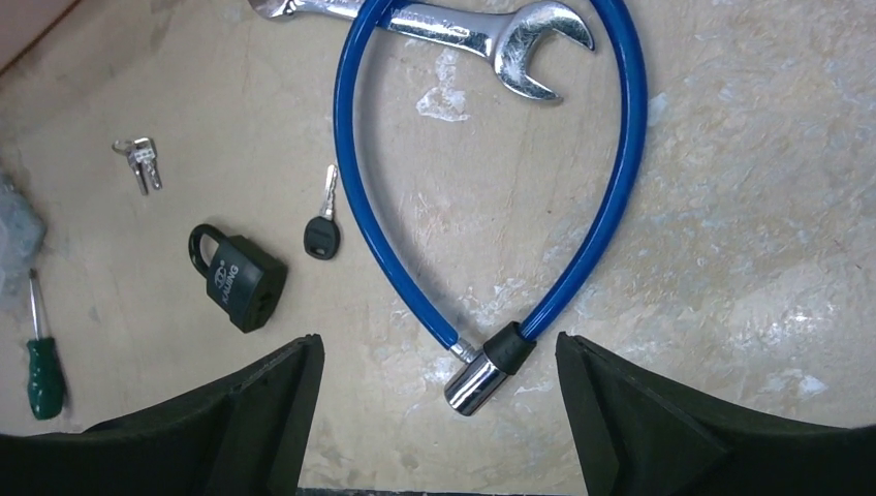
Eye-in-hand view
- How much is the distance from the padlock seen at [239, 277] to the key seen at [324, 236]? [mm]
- Best guess: 69 mm.
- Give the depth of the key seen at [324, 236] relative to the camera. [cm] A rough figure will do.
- Roughly 30 cm.
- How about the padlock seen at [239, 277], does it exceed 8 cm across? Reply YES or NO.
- NO.
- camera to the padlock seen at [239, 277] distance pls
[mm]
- About 310 mm from the camera.
